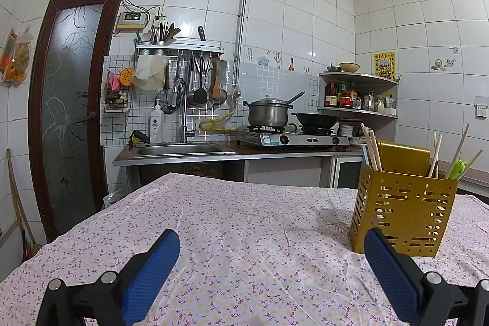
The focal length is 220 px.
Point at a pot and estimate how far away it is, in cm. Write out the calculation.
Position in the image: (269, 111)
Edge pixels: (273, 98), (278, 127)
Size in pixels = √((278 - 273)² + (127 - 98)²) = 29 px
Real size ≈ 17.4 cm
Distance = focal length · real size / size in pixels = 220 · 17.4 / 29 = 132.0 cm
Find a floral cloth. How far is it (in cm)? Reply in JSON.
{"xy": [267, 308], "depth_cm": 19.3}
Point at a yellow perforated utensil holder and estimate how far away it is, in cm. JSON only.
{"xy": [410, 208], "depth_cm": 27.2}
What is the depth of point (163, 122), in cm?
127.6
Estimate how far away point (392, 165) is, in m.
0.337
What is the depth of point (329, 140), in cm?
140.6
